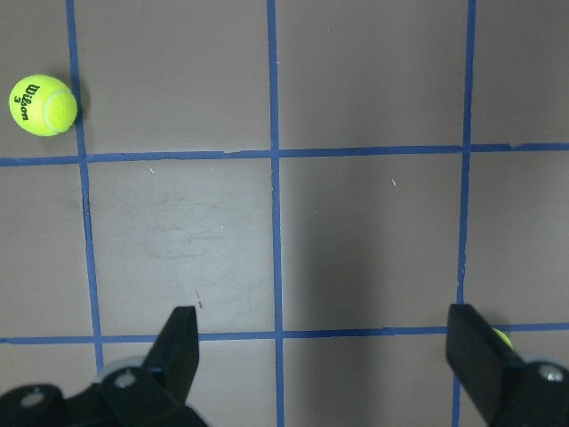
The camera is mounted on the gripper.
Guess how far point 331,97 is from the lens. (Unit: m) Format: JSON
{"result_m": 0.509}
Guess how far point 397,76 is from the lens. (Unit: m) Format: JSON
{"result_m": 0.506}
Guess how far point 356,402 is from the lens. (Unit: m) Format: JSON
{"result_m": 0.566}
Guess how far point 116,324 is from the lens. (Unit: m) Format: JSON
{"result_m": 0.546}
